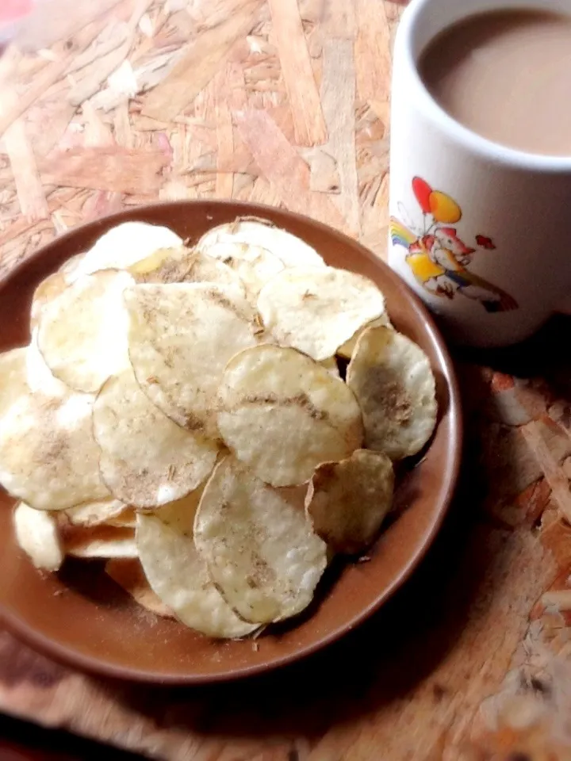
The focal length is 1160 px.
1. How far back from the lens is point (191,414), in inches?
16.9
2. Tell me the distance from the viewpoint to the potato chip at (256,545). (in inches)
16.9
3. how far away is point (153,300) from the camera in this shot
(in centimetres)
44.1
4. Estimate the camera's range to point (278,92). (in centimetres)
58.8
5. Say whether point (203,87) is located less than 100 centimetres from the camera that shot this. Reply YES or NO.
YES
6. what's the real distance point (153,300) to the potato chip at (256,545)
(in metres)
0.101
